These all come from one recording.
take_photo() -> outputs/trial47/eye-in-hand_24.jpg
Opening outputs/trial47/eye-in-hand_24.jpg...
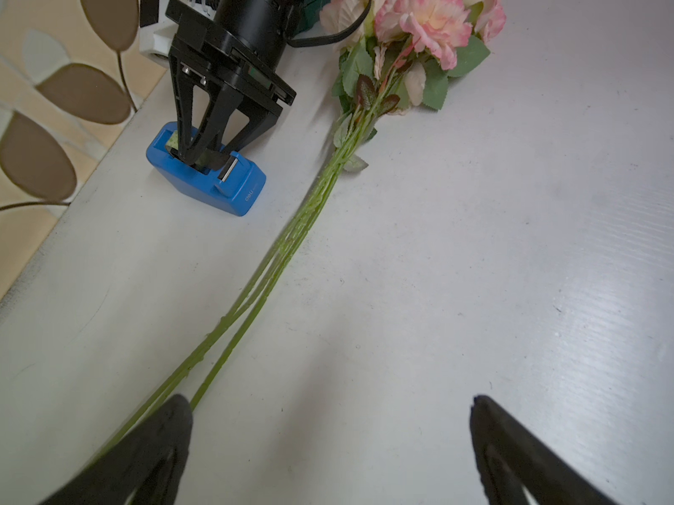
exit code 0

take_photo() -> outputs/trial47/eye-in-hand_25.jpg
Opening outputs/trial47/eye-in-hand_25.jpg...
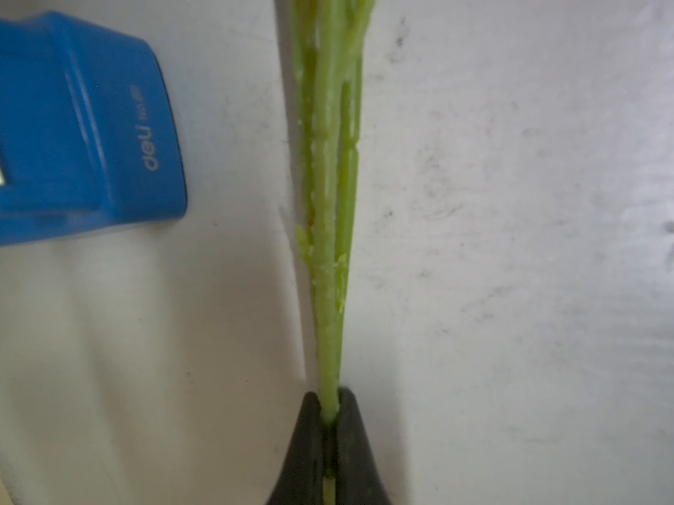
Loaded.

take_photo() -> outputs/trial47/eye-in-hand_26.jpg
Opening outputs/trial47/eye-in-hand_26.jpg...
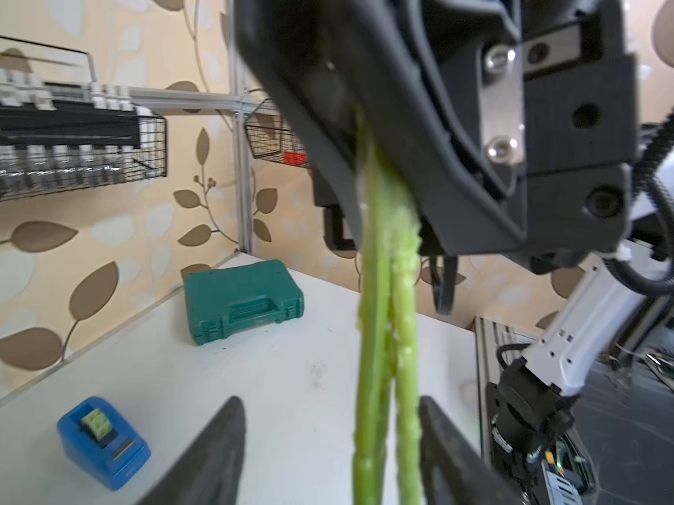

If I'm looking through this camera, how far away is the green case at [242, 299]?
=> About 61.1 cm.
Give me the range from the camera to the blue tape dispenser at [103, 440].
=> About 36.4 cm.
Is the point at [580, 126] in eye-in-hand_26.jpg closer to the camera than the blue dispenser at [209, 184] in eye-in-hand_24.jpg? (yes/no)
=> Yes.
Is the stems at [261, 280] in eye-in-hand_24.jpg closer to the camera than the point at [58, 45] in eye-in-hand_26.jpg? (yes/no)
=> Yes.
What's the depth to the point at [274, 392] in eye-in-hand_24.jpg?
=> About 23.1 cm.
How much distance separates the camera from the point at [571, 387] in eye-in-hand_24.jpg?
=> About 19.2 cm.
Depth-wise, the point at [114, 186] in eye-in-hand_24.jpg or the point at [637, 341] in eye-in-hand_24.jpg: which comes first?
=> The point at [637, 341] in eye-in-hand_24.jpg.
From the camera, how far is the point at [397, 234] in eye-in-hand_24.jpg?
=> About 25.3 cm.
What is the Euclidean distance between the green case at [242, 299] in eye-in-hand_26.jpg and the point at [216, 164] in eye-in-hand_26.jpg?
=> About 37.0 cm.
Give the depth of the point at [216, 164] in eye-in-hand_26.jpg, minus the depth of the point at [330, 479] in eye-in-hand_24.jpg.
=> 55.1 cm.
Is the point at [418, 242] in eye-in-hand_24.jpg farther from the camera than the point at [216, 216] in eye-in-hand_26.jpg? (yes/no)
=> No.
